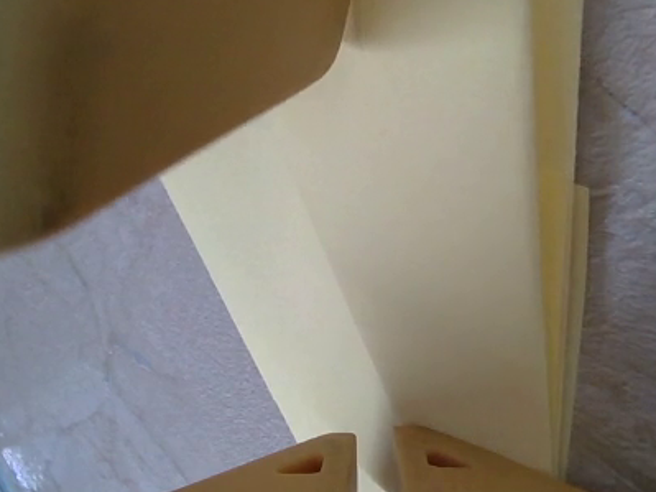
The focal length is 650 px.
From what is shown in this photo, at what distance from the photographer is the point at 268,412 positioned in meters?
0.120

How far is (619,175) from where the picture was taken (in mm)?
62

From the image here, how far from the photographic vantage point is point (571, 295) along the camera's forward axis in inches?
2.69

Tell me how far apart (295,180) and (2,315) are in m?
0.175

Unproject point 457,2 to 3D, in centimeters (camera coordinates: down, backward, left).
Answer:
(-2.6, -6.6, -1.4)

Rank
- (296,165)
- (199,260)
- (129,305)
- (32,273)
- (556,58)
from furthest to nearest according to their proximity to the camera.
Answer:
(32,273), (129,305), (199,260), (296,165), (556,58)

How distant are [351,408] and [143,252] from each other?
0.065 metres

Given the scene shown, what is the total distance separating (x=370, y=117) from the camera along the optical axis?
80 millimetres

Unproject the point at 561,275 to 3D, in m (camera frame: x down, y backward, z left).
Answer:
(0.003, -0.068, -0.025)

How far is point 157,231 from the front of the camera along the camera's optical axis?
0.135m

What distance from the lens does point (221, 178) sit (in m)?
0.110

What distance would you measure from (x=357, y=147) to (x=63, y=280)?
0.124 meters

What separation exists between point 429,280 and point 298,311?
0.029 meters

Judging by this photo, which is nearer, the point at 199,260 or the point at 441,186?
the point at 441,186

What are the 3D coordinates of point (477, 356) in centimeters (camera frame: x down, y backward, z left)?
(1.3, -7.9, -1.8)

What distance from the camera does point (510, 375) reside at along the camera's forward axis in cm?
7.6

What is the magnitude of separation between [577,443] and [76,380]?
15.4cm

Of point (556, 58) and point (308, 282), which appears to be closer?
point (556, 58)

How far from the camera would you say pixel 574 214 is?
6.6 centimetres

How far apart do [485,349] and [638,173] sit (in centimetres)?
2.8

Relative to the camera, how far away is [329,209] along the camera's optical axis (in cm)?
9.1

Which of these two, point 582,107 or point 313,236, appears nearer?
point 582,107

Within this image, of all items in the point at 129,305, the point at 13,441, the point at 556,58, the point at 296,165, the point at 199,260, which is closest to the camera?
the point at 556,58
